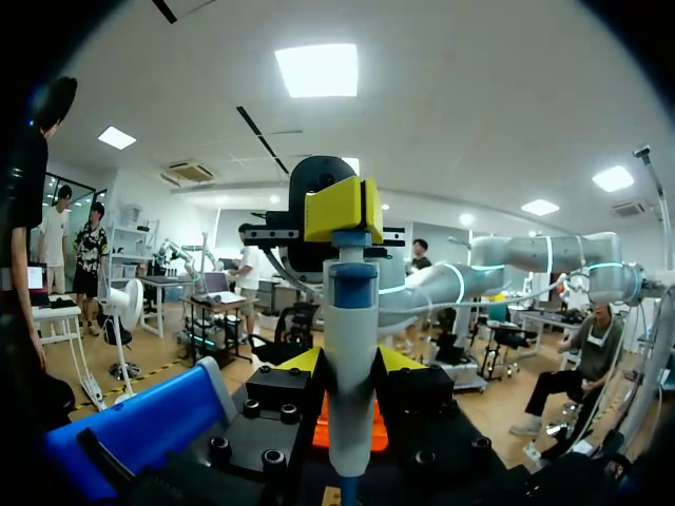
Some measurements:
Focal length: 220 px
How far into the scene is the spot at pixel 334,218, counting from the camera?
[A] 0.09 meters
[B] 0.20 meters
[A] 0.09 meters
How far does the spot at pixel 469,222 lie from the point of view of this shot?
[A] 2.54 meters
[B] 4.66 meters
[B] 4.66 meters
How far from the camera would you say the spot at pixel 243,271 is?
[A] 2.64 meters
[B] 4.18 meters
[A] 2.64 meters
